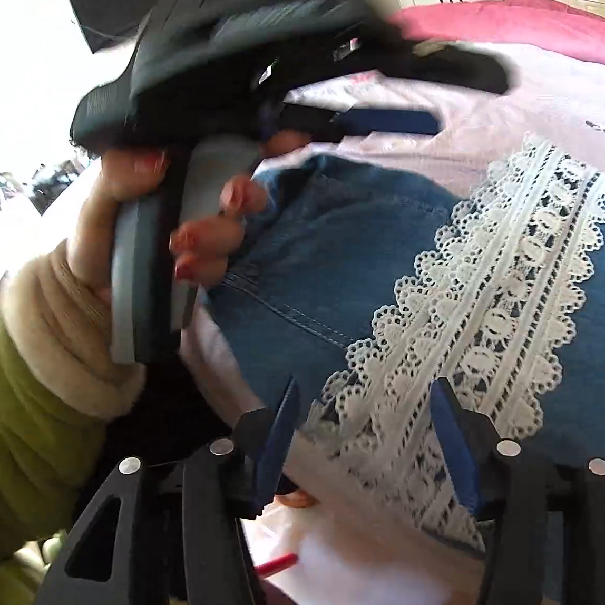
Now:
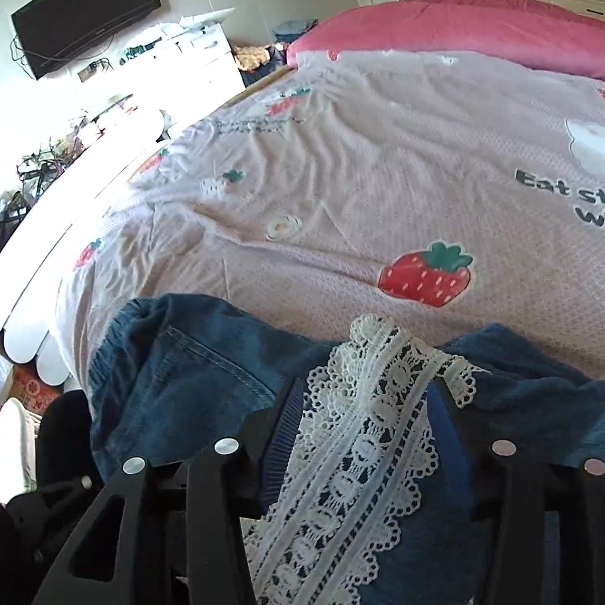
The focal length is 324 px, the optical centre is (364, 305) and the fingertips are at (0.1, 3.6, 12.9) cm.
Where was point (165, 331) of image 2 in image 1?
[317, 179]
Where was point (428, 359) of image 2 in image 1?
[580, 179]
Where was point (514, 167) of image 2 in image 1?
[583, 118]
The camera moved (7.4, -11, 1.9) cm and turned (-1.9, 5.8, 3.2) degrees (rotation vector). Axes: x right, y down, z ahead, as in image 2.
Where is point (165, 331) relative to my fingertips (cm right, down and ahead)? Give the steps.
In image 1: (317, 179)
Lens distortion: too large to triangulate
Depth ≈ 18.5 cm
Right of the camera ≈ -13.2 cm
Down from the camera ≈ 1.7 cm
From the fingertips = (right, down, depth) − fingertips = (-13.2, 1.7, 18.5) − (0.1, 3.6, 12.9) = (-13.3, -1.9, 5.6) cm
Between the fingers? no
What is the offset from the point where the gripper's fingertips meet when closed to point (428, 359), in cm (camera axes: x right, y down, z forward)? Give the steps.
In image 1: (580, 179)
Lens distortion: too large to triangulate
Depth ≈ 14.4 cm
Right of the camera = (x − centre x) × depth ÷ focal length = (428 − 364) × 14.4 ÷ 324 = 2.8 cm
Down from the camera = (y − centre y) × depth ÷ focal length = (359 − 305) × 14.4 ÷ 324 = 2.4 cm
From the fingertips = (right, down, depth) − fingertips = (2.8, 2.4, 14.4) − (0.1, 3.6, 12.9) = (2.7, -1.2, 1.5) cm
Between the fingers? no
